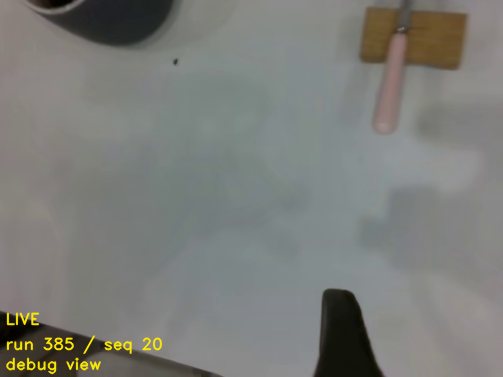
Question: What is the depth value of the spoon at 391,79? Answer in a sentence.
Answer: I'd say 29.5 cm.

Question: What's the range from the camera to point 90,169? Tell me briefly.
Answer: Around 41.0 cm.

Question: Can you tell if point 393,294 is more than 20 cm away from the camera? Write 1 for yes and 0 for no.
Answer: 1

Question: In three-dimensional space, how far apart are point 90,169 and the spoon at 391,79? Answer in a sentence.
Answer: I get 25.5 cm.

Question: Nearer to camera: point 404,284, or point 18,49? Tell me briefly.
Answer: Point 404,284.

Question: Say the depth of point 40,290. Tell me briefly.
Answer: Somewhere near 43.7 cm.

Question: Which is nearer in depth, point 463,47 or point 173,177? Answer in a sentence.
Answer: Point 463,47 is closer.

